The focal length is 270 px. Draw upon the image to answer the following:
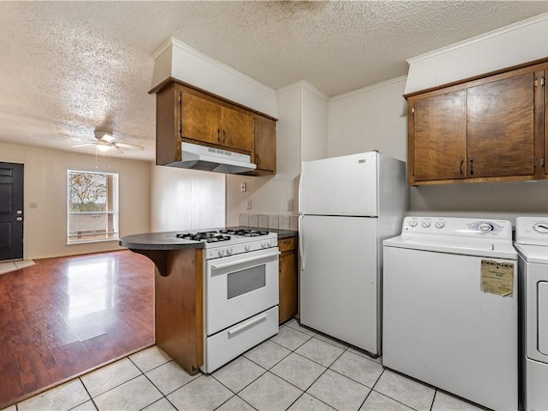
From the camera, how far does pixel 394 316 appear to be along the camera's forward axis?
1948 mm

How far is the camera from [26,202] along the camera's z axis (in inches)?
209

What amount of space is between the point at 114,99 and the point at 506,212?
4102 mm

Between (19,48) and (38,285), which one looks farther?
(38,285)

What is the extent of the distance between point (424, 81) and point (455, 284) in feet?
5.46

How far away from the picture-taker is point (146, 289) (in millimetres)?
3665

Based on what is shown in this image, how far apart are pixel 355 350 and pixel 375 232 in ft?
3.26

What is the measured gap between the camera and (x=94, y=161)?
20.5 feet

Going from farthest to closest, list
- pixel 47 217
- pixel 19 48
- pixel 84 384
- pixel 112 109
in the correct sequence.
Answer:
1. pixel 47 217
2. pixel 112 109
3. pixel 19 48
4. pixel 84 384

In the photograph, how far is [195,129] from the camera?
87.9 inches

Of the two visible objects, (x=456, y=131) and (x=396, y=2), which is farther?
(x=456, y=131)

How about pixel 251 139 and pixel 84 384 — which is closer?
pixel 84 384

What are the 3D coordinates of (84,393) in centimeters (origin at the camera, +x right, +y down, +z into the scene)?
(-121, 120, 164)

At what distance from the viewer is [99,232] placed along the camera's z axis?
6517 mm

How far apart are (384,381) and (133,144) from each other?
18.8ft

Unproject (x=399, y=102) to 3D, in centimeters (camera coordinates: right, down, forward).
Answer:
(125, -103, 274)

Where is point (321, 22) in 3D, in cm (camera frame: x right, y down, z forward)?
(33, -130, 192)

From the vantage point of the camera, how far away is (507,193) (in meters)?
2.20

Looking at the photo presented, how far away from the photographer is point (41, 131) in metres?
4.30

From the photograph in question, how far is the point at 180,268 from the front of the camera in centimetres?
192

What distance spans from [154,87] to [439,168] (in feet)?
8.02

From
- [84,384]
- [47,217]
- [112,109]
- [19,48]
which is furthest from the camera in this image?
[47,217]

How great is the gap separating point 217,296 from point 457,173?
206cm
